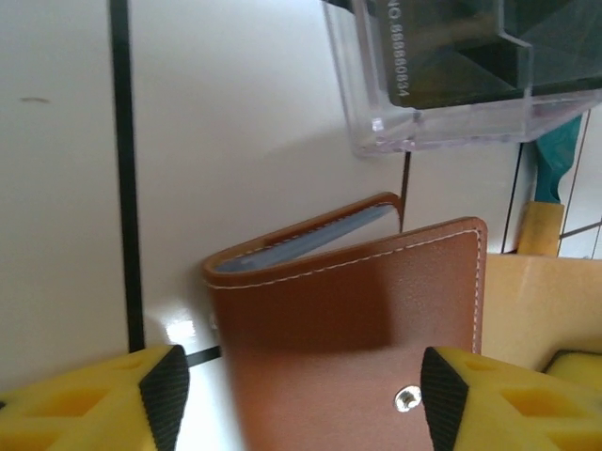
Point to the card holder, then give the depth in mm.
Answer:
[348, 338], 97 mm

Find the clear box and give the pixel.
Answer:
[451,132]

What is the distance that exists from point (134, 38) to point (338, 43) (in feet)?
0.190

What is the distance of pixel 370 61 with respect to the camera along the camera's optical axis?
4.65 inches

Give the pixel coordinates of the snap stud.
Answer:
(406, 399)

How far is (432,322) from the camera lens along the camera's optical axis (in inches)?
4.04

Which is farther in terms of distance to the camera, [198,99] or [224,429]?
[224,429]

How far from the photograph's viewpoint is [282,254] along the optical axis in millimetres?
107

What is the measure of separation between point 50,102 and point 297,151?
6.1 centimetres

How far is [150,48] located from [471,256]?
93mm

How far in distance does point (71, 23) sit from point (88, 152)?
24mm

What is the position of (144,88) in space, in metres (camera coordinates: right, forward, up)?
(-0.033, 0.080, 0.030)

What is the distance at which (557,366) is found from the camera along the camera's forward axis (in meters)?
0.104

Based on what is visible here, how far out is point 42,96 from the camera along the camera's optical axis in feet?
0.227

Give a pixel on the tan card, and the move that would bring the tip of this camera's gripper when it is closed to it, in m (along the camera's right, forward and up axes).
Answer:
(536, 310), offset (0.065, 0.010, 0.011)

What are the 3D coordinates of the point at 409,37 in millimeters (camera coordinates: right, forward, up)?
(31, 104, 54)

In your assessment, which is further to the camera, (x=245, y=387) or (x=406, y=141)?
(x=406, y=141)

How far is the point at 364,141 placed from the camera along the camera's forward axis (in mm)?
124

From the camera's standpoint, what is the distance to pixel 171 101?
8.4 centimetres

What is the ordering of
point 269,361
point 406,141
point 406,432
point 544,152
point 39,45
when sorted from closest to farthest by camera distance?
point 39,45
point 269,361
point 406,432
point 406,141
point 544,152

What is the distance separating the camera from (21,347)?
7.6 centimetres
